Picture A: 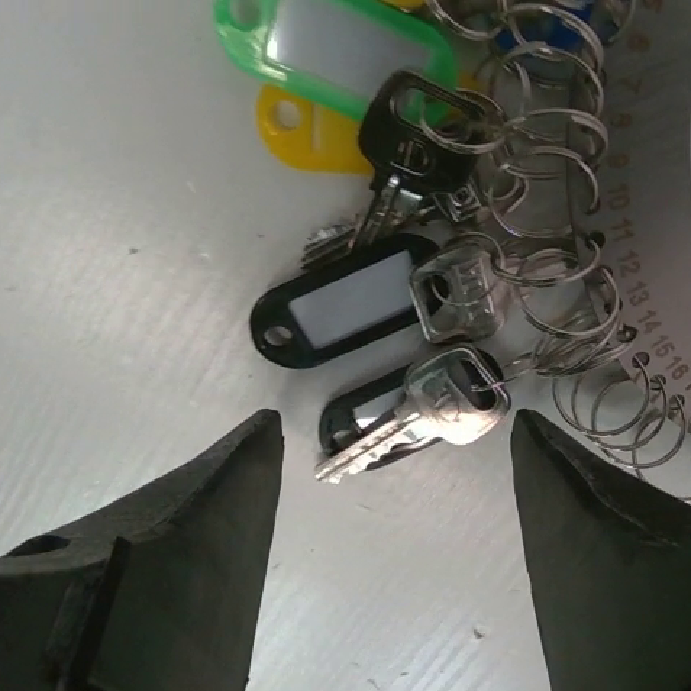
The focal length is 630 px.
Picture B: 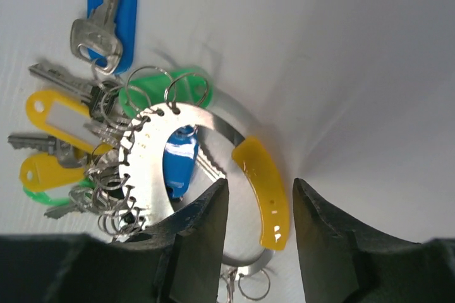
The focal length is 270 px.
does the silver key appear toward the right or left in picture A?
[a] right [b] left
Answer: a
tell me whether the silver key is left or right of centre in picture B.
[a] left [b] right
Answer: a
